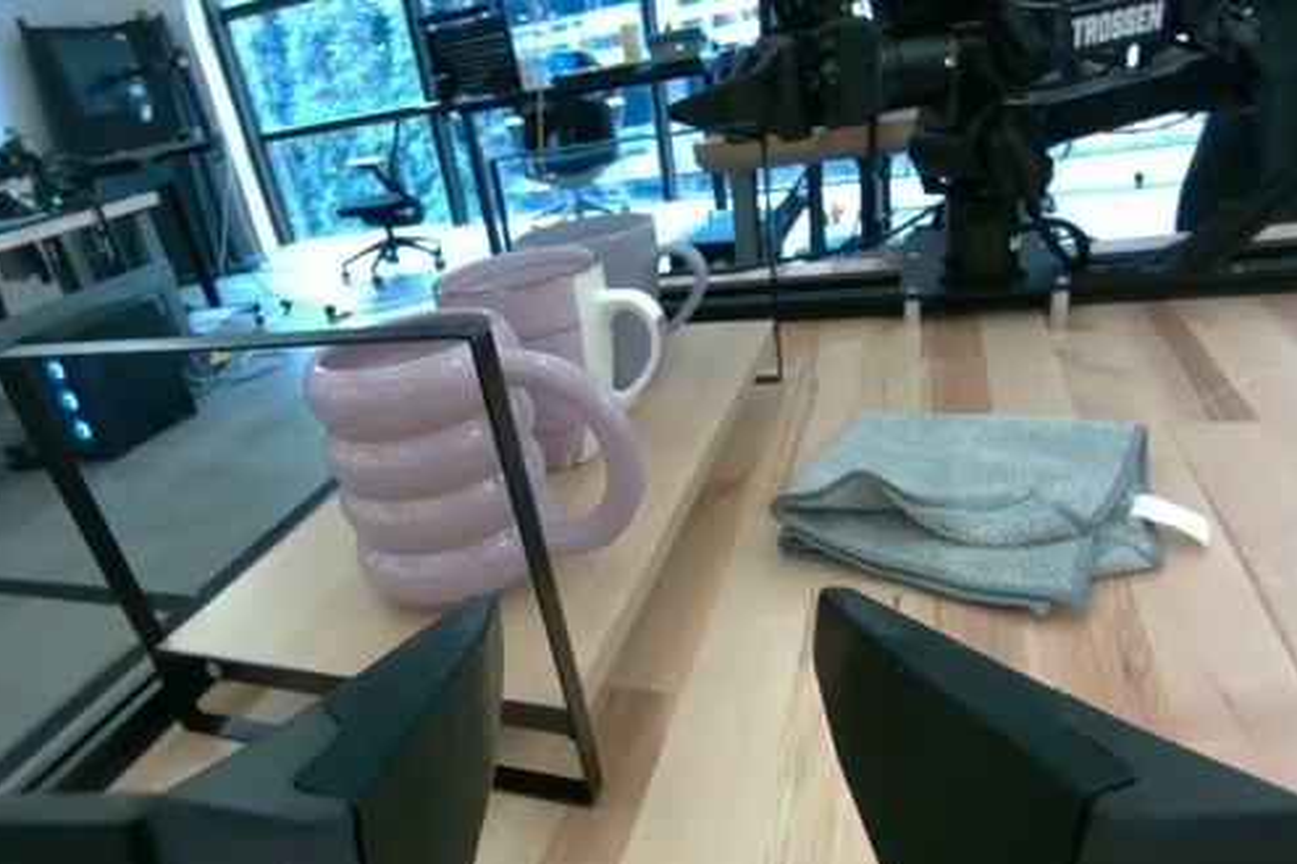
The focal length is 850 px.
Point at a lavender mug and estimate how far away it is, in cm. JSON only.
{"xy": [389, 392], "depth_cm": 30.5}
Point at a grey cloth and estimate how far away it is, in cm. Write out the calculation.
Pixel: (972, 502)
Edge pixels: (775, 503), (1130, 519)
Apparent size = √((1130 − 775)² + (519 − 503)²) = 355 px
True size ≈ 16.1 cm
Depth = focal length × true size ÷ apparent size = 850 × 16.1 ÷ 355 = 38.5 cm
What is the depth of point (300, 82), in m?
4.533
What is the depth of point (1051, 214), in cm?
68.7
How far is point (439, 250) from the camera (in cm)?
463.2
